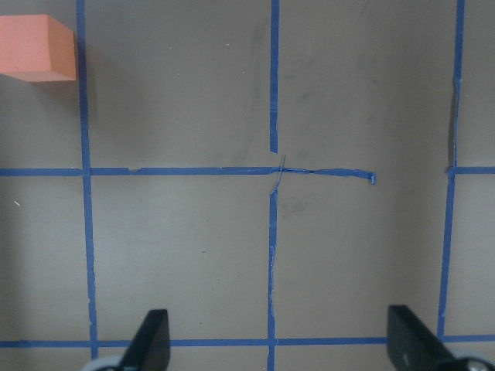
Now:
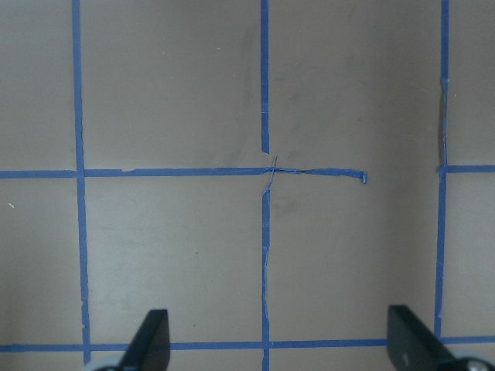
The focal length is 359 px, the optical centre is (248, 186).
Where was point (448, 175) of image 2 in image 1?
[457, 176]
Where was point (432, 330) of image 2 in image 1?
[435, 329]
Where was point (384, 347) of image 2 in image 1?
[385, 346]
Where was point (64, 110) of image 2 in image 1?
[69, 107]
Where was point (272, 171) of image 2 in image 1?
[280, 171]
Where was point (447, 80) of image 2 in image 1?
[460, 80]
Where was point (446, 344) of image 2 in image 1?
[448, 343]
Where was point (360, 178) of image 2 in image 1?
[369, 178]
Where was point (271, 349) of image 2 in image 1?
[276, 346]
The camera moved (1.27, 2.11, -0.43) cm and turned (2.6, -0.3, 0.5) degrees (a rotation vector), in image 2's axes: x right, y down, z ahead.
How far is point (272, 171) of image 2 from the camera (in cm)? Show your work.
Match in image 1: (280, 171)
Lens distortion: small
With the camera's turn undone = (280, 171) rotated by (-2.6, 0.3, -0.5) degrees = (282, 187)
Parallax in y = 187 - 171 = 16 px
Pixels from centre = 187 - 186 = 1 px
Depth = (focal length * move down - pixels from centre * move ahead) / parallax = (359 * 2.11 - 1 * (-0.43)) / 16 = (757.49 - (-0.43)) / 16 = 757.92 / 16 = 47.4 cm
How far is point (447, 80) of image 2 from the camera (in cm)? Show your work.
Match in image 1: (460, 80)
Lens distortion: small
With the camera's turn undone = (460, 80) rotated by (-2.6, 0.3, -0.5) degrees = (459, 95)
Parallax in y = 95 - 80 = 15 px
Pixels from centre = 95 - 186 = -91 px
Depth = (focal length * move down - pixels from centre * move ahead) / parallax = (359 * 2.11 - (-91) * (-0.43)) / 15 = (757.49 - 39.13) / 15 = 718.36 / 15 = 47.9 cm
